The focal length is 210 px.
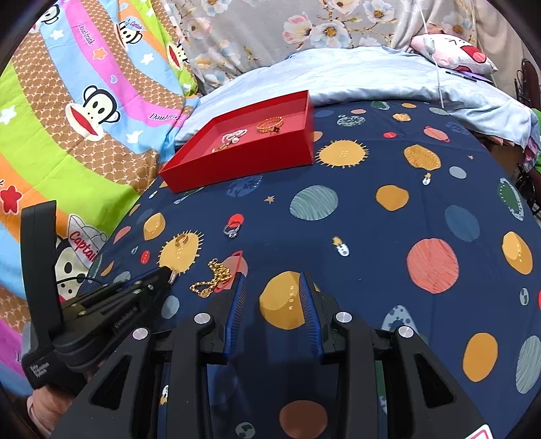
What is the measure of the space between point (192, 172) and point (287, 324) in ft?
0.816

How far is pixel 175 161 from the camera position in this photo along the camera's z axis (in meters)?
0.335

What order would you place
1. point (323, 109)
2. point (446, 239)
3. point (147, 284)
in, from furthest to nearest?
point (323, 109) → point (147, 284) → point (446, 239)

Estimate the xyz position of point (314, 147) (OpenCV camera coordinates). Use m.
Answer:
(0.061, -0.115, 0.280)

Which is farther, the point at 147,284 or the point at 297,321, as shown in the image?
the point at 147,284

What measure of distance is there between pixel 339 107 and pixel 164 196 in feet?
1.280

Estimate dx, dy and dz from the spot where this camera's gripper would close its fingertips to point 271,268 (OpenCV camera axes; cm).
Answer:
(-0.1, -0.2, 4.4)

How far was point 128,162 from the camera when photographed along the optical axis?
442mm

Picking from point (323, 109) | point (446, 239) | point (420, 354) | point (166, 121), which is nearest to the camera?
point (420, 354)

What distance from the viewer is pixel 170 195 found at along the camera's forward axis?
1.106ft

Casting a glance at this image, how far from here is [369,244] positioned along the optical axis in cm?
15.5

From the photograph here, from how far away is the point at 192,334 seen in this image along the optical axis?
0.066m

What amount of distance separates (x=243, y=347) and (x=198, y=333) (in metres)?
0.081

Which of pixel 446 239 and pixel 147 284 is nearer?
pixel 446 239

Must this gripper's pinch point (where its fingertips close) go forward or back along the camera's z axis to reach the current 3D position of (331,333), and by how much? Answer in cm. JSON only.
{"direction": "back", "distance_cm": 5.8}

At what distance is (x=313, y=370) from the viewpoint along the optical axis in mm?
108

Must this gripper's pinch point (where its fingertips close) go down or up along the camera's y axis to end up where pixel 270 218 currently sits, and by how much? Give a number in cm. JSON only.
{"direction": "up", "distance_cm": 4.6}

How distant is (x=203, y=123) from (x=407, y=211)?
1.725ft

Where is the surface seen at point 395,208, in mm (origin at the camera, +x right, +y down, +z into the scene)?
(113, -17, 167)

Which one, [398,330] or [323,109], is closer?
[398,330]

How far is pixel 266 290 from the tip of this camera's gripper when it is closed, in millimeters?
35

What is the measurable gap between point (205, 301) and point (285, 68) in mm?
1085

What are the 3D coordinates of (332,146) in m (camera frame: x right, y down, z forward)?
(0.085, -0.113, 0.269)

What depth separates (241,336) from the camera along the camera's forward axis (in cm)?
14.0

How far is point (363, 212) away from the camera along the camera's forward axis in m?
0.178

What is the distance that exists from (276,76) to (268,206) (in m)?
0.799

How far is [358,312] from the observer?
12.4 centimetres
